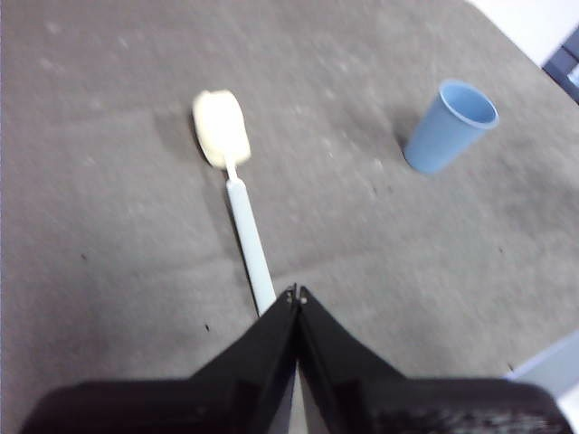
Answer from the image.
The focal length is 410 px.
Operator: Which has the larger depth value, the spot at pixel [422, 365] or the spot at pixel [154, 120]?
Robot: It would be the spot at pixel [154, 120].
Operator: whether the spot at pixel [412, 231] is farther from the viewer than the spot at pixel [396, 99]
(Y/N)
Robot: N
Operator: Distance from camera to the spot at pixel [553, 324]: does it exceed 21cm? (Y/N)
Robot: Y
Operator: Which sits further from the lens, the spot at pixel [97, 308] or the spot at pixel [362, 153]?
Robot: The spot at pixel [362, 153] is more distant.
